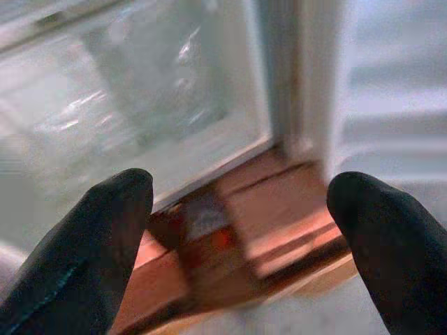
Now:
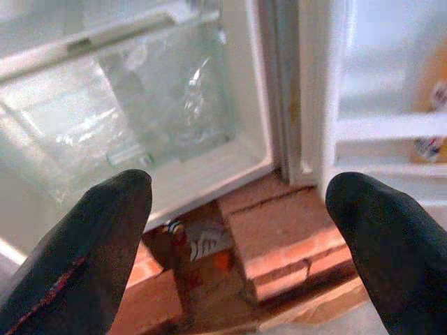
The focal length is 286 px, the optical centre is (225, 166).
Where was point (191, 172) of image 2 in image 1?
[187, 152]
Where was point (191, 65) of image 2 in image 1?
[180, 37]
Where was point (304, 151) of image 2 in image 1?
[305, 127]
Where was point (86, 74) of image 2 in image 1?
[64, 53]
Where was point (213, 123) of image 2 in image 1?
[206, 100]
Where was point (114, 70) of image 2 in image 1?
[96, 46]
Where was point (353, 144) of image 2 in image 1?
[361, 119]
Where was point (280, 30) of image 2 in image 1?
out of view
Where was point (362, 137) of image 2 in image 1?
[370, 112]
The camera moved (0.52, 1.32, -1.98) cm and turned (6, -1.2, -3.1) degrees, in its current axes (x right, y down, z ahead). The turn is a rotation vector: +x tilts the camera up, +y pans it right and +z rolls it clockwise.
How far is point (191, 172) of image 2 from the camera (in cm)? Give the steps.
Match in image 1: (187, 152)
Lens distortion: small
Without the rotation = (187, 152) rotated by (-6, 1.2, 3.1) degrees = (193, 180)
Disparity in y = 180 - 172 = 8 px, too small to triangulate
Depth ~ 47.8 cm
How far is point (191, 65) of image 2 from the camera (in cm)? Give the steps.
Match in image 1: (180, 37)
Lens distortion: small
Without the rotation = (180, 37) rotated by (-6, 1.2, 3.1) degrees = (194, 70)
Disparity in y = 70 - 65 = 5 px, too small to triangulate
Depth ~ 41.2 cm
